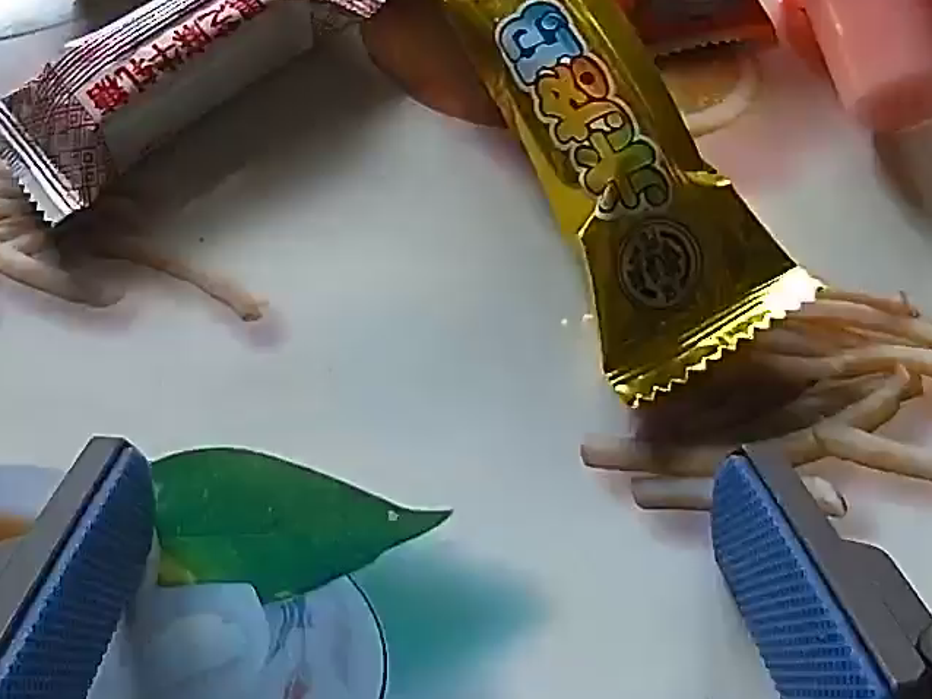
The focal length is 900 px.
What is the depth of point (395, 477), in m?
0.123
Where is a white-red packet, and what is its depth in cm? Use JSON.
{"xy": [136, 81], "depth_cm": 14.7}
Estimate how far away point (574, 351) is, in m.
0.136
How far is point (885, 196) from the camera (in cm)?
15.5
